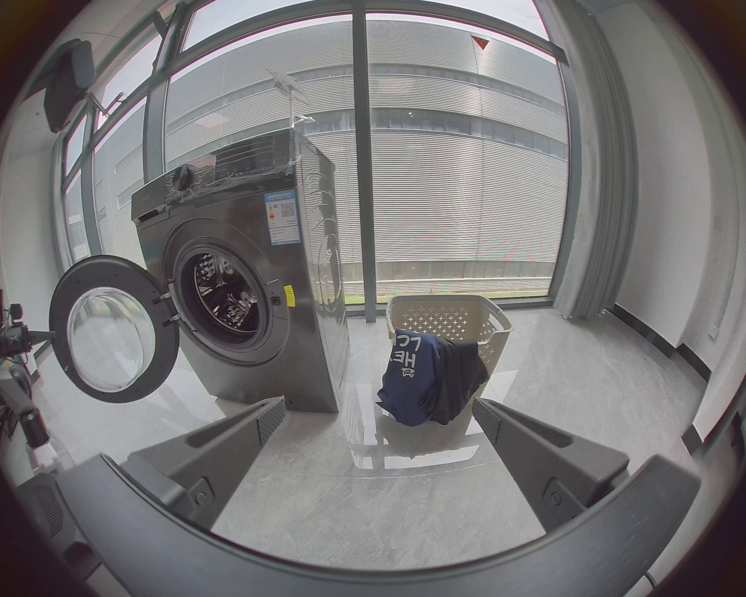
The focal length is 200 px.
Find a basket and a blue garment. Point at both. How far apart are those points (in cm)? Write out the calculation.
Basket: at (447, 316), depth ~ 75.6 cm
Blue garment: at (410, 378), depth ~ 51.3 cm
Offset across the image ~ 23.5 cm
Depth offset = 75.6 - 51.3 = 24.3 cm
Distance = sqrt(offset across the image**2 + depth offset**2) = sqrt(23.5**2 + 24.3**2) = 33.8 cm
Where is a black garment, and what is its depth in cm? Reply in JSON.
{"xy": [462, 374], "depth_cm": 50.8}
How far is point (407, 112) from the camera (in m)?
0.860
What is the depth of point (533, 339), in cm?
96.8
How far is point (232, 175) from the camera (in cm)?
32.2
